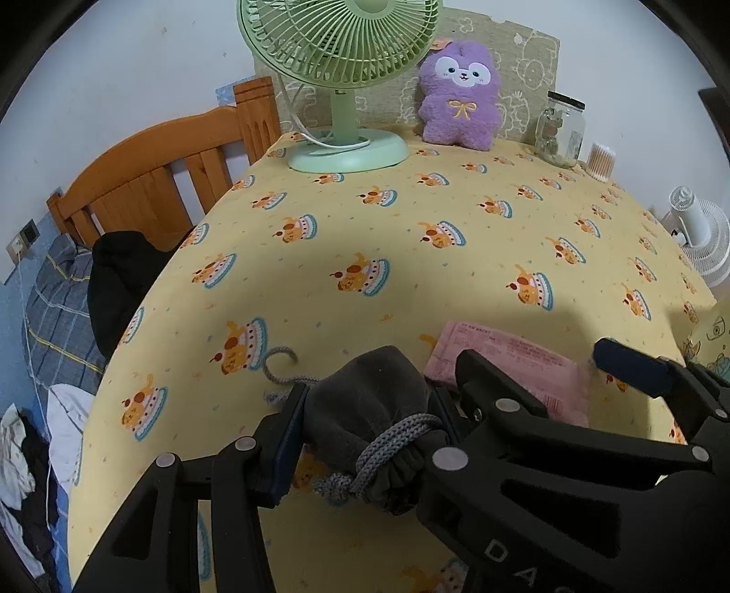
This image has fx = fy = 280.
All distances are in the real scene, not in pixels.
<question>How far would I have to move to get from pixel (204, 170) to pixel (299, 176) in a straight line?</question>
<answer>36.4cm.</answer>
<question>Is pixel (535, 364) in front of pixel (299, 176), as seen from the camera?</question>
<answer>Yes.</answer>
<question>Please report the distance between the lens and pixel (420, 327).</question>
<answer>15.2cm.</answer>
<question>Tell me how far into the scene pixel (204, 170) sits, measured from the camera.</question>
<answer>47.9cm.</answer>
